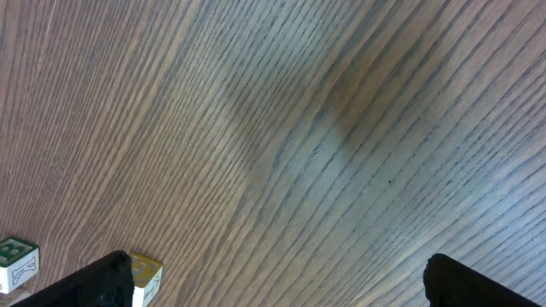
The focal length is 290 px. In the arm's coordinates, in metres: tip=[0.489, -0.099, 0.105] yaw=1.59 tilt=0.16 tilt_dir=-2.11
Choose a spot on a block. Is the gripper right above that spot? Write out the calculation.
Block: at (19, 251)
Where the gripper would land: (308, 158)
Gap right in the picture ≈ -0.253 m
Gap up in the picture ≈ -0.099 m
Picture right, in the arm's axes = (cos(yaw), sin(yaw)) = (cos(1.59), sin(1.59)) = (-0.019, 1.000)
Picture up, in the arm's axes = (-sin(yaw), cos(yaw)) = (-1.000, -0.019)
Move = gap right × picture right + gap up × picture up = -0.253 × (-0.019, 1.000) + (-0.099) × (-1.000, -0.019) = (0.104, -0.251) m
Goal = tip + move = (0.489, -0.099) + (0.104, -0.251) = (0.593, -0.350) m
Length of the move = √(0.104² + (-0.251)²) = 0.272 m
Lined up (within 0.02 m)? 0.272 ≥ 0.02, so no
